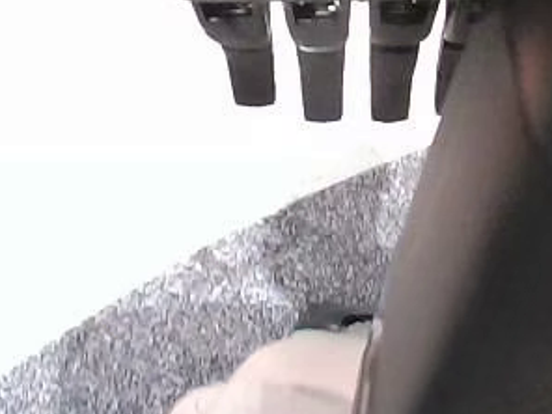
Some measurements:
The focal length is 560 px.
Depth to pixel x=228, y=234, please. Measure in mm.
Roughly 520 millimetres.
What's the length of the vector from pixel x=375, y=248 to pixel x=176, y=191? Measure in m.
It comes to 0.187 metres.
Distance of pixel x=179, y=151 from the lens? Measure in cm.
The depth is 53.9 centimetres.
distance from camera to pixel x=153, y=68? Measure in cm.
It's about 55.9 centimetres away.
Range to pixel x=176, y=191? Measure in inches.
About 21.0 inches.
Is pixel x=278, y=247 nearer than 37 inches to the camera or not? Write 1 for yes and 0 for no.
1
